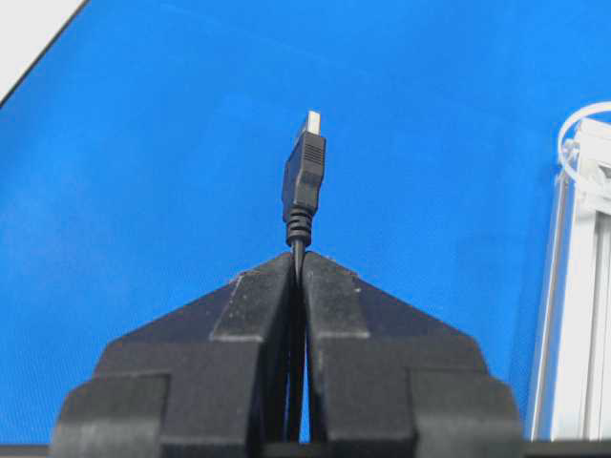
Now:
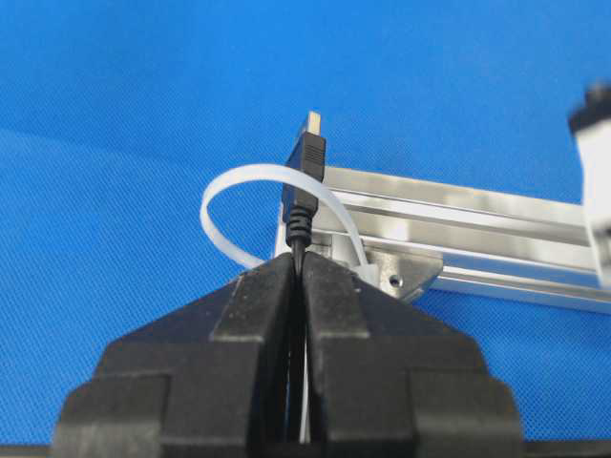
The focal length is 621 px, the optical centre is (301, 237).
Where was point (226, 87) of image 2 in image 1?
[522, 67]
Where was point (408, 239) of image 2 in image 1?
out of view
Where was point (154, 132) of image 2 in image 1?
[472, 91]
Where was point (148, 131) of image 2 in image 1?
[468, 90]
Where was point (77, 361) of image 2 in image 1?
[434, 226]
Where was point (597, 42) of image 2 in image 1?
out of view
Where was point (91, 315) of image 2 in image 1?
[440, 201]
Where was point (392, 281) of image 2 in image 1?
out of view
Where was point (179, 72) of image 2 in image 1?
[487, 52]
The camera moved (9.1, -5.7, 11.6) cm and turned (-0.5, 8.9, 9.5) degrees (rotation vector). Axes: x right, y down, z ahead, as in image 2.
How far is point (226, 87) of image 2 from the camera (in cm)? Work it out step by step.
In image 1: (522, 67)
Lens distortion: small
Without the rotation = (522, 67) rotated by (0.5, -8.9, -9.5) degrees = (389, 43)
Shift in x = 389 - 226 = 163 px
Pixels from centre = 389 - 301 = 88 px
Depth = (focal length * move right - pixels from centre * move ahead) / shift = (621 * 9.1 - 88 * 11.6) / 163 = (5651.1 - 1020.8) / 163 = 4630.3 / 163 = 28.4 cm
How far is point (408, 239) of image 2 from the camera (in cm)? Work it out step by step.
In image 1: out of view, so can't triangulate
Depth by eye ~ 21.3 cm
